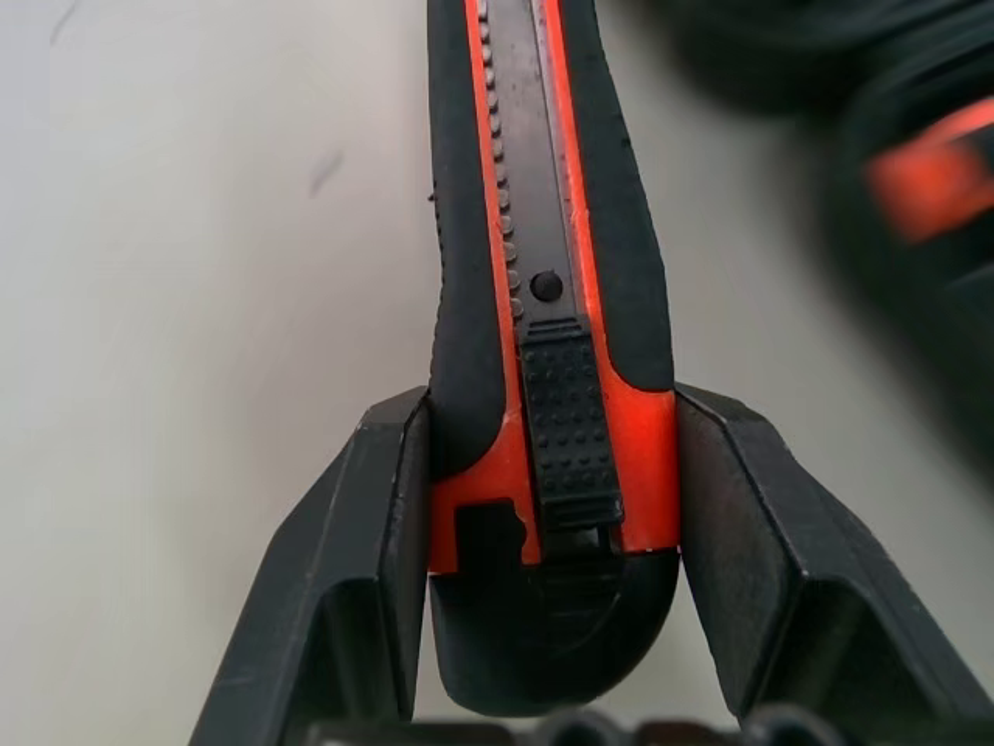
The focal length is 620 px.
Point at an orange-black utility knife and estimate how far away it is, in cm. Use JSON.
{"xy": [556, 505], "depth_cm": 8.5}
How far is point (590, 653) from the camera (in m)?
0.09
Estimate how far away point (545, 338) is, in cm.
9.1
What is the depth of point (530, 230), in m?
0.10
